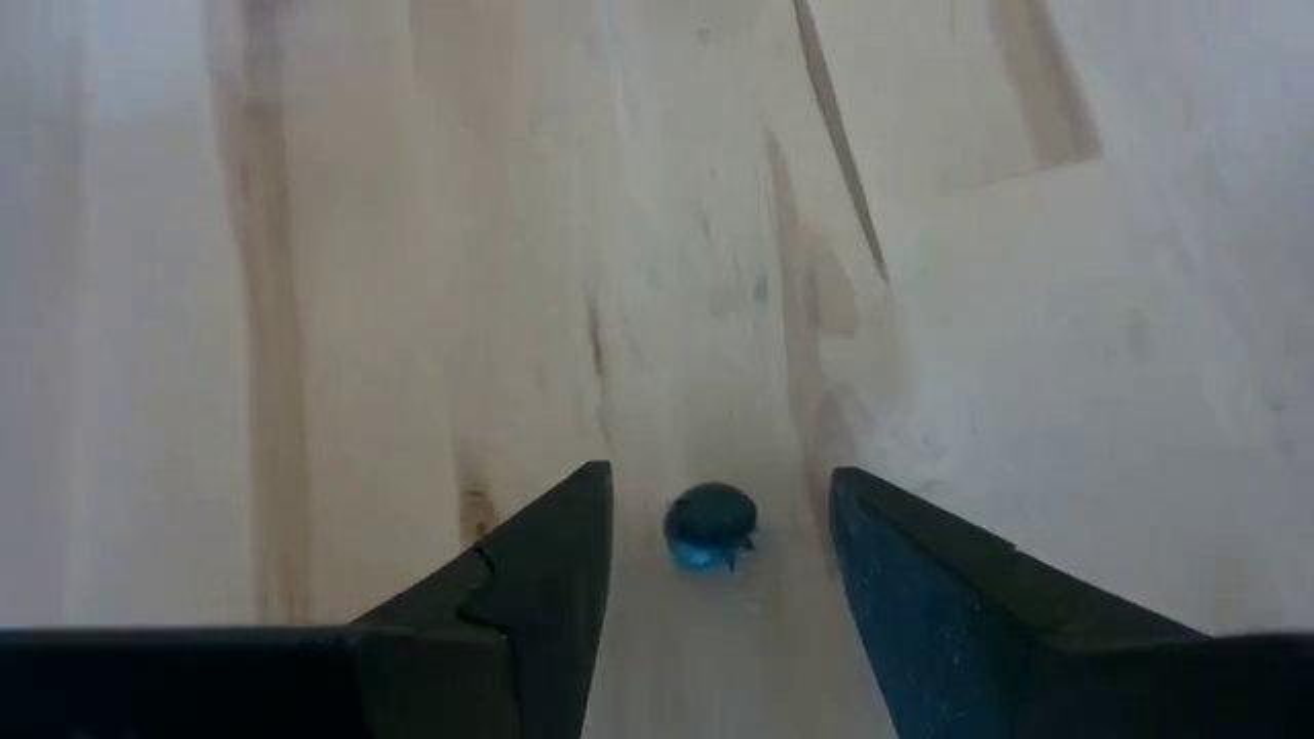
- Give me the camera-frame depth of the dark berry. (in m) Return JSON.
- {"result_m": 0.110}
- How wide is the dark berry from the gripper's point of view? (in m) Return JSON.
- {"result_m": 0.015}
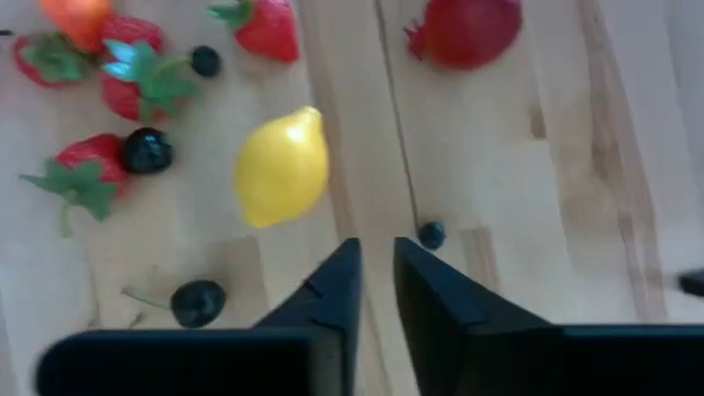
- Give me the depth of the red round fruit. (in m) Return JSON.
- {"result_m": 0.169}
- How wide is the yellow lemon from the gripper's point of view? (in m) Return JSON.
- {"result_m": 0.045}
